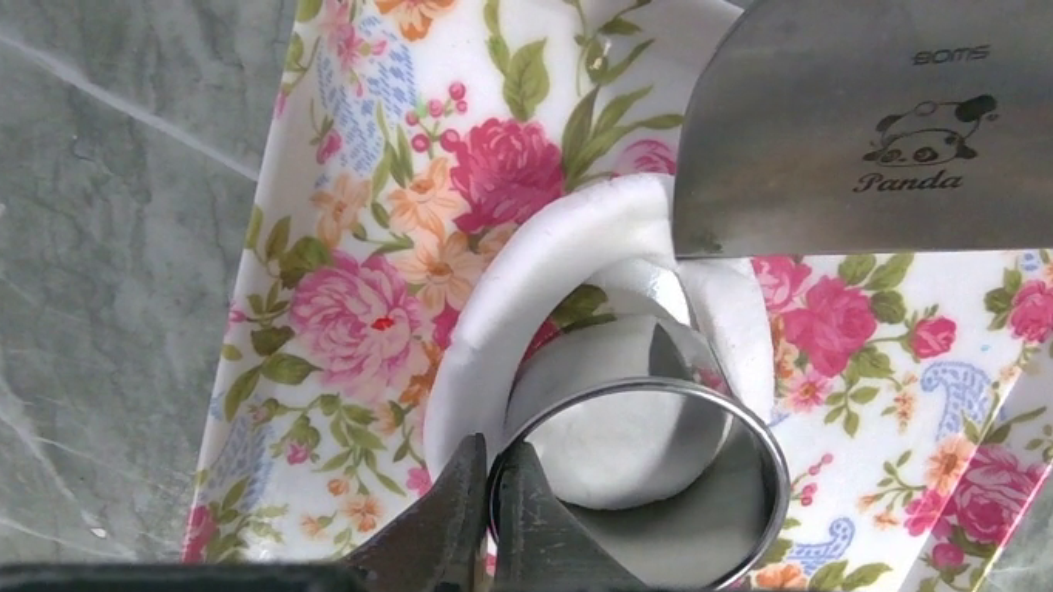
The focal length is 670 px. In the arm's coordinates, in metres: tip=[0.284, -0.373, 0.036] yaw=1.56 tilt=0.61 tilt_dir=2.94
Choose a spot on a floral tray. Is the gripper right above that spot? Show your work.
Floral tray: at (465, 107)
Spot straight below the gripper: (494, 420)
Error right in the picture ≈ -0.007 m
Error up in the picture ≈ 0.074 m
Picture right, in the arm's axes = (cos(yaw), sin(yaw)) = (cos(1.56), sin(1.56)) = (0.011, 1.000)
Picture up, in the arm's axes = (-sin(yaw), cos(yaw)) = (-1.000, 0.011)
Move = error right × picture right + error up × picture up = -0.007 × (0.011, 1.000) + 0.074 × (-1.000, 0.011) = (-0.074, -0.006) m
Target = tip + move = (0.284, -0.373) + (-0.074, -0.006) = (0.210, -0.379) m
Length of the move = √((-0.074)² + (-0.006)²) = 0.074 m
Lined up (within 0.02 m)? 0.074 ≥ 0.02, so no
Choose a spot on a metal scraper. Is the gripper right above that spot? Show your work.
Metal scraper: at (910, 124)
Spot straight below the gripper: (494, 420)
Error right in the picture ≈ 0.061 m
Error up in the picture ≈ 0.069 m
Picture right, in the arm's axes = (cos(yaw), sin(yaw)) = (cos(1.56), sin(1.56)) = (0.011, 1.000)
Picture up, in the arm's axes = (-sin(yaw), cos(yaw)) = (-1.000, 0.011)
Move = error right × picture right + error up × picture up = 0.061 × (0.011, 1.000) + 0.069 × (-1.000, 0.011) = (-0.068, 0.062) m
Target = tip + move = (0.284, -0.373) + (-0.068, 0.062) = (0.216, -0.311) m
Length of the move = √((-0.068)² + 0.062²) = 0.092 m
Lined up (within 0.02 m)? 0.092 ≥ 0.02, so no
